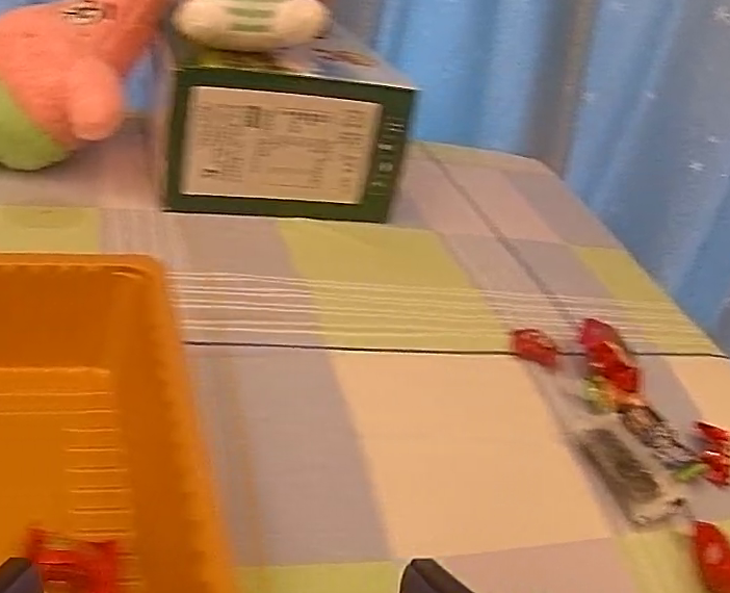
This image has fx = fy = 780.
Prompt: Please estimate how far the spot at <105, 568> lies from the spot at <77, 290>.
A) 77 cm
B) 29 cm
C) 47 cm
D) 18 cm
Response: D

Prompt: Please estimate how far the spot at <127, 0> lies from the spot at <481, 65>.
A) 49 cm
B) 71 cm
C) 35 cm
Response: A

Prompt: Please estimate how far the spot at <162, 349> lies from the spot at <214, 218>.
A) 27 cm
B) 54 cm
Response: A

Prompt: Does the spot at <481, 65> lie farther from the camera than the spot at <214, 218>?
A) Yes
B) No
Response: A

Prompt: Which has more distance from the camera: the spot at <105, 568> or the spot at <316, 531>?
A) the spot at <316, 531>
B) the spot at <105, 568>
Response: A

